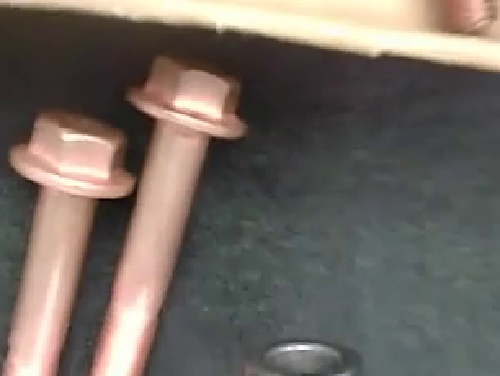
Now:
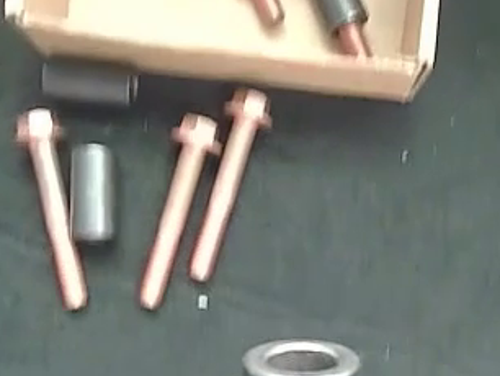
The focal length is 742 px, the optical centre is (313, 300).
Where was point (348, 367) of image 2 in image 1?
moved
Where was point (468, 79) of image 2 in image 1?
out of view
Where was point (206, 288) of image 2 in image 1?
out of view
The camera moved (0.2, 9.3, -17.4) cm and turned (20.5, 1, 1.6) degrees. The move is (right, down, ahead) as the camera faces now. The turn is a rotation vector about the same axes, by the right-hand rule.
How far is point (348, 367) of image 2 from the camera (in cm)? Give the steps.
In image 1: it moved, so can't triangulate
Depth ≈ 12.2 cm
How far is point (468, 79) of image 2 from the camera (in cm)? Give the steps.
In image 1: out of view, so can't triangulate
Depth ≈ 32.4 cm
